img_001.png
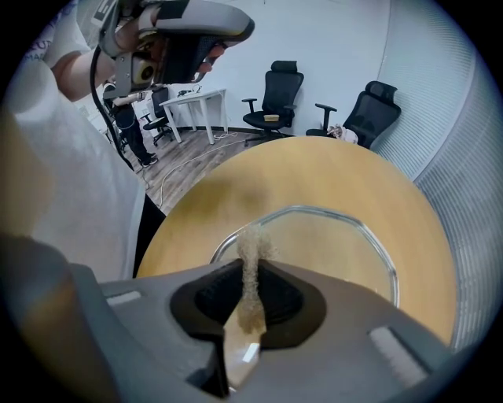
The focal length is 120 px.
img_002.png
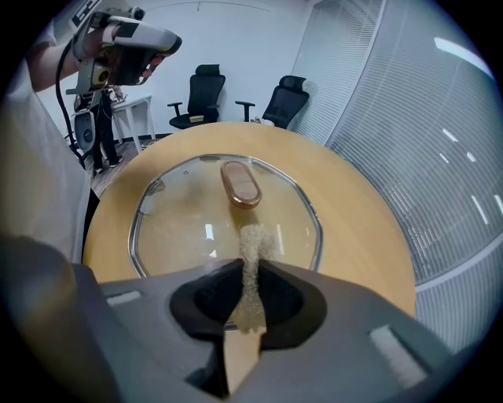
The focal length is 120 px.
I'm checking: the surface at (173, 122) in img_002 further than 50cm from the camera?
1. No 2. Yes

2.

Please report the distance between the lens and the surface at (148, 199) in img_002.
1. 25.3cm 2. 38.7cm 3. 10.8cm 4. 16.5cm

4.

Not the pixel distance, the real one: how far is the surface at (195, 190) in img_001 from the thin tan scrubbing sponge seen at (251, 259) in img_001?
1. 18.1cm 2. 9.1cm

1.

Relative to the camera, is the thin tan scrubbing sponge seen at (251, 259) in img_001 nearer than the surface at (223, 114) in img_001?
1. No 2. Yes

2.

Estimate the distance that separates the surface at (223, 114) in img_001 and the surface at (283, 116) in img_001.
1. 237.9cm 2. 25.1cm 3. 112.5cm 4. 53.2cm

3.

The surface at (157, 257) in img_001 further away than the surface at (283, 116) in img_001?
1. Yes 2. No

2.

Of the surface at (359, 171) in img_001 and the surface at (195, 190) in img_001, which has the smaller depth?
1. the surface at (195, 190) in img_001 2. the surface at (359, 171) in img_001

1.

